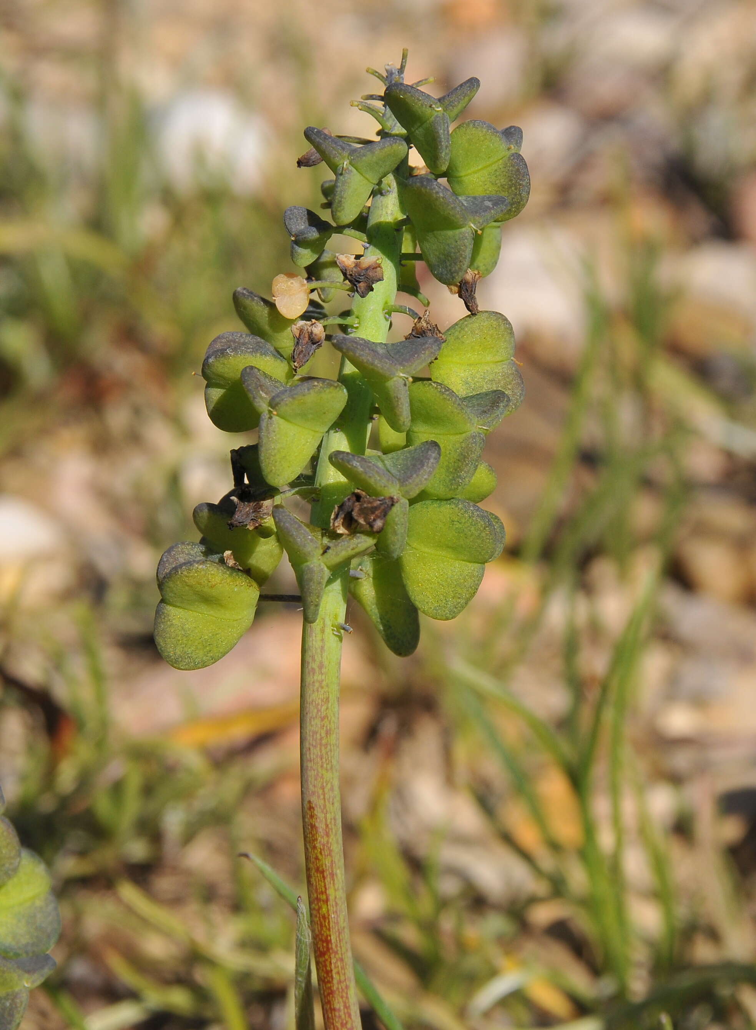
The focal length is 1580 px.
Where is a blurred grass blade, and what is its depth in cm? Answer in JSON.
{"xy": [516, 710], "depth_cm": 20.1}
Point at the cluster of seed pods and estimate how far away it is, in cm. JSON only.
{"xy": [378, 395], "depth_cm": 12.1}
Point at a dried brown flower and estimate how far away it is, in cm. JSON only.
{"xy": [361, 513], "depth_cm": 11.8}
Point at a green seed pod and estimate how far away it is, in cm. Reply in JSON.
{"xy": [201, 607], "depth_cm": 12.4}
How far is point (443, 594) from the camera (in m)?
0.12
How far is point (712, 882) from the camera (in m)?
0.22
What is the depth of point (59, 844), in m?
0.23
